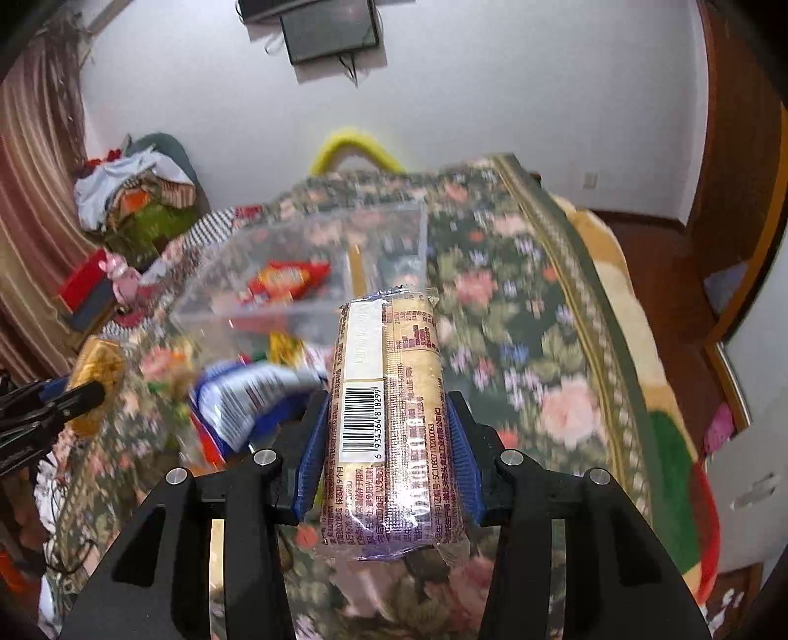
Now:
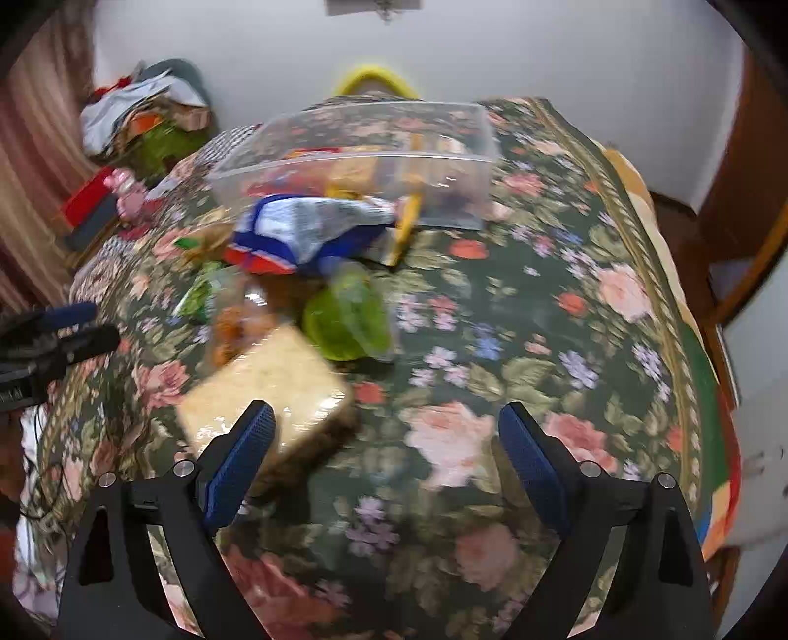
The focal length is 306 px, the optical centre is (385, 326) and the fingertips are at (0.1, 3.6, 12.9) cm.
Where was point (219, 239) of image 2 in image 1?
[186, 386]
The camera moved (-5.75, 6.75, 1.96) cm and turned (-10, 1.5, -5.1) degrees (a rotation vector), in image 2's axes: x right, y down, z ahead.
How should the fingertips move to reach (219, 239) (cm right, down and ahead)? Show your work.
Match in image 1: (186, 386)
Lens distortion: too large to triangulate
Depth by eye ≈ 21.1 cm
Right of the camera ≈ -13.2 cm
Down from the camera ≈ -7.0 cm
From the fingertips = (right, down, depth) - fingertips = (-13.2, -7.0, 21.1) - (0.1, 3.6, 12.9) = (-13.3, -10.6, 8.2) cm
Between the fingers? no
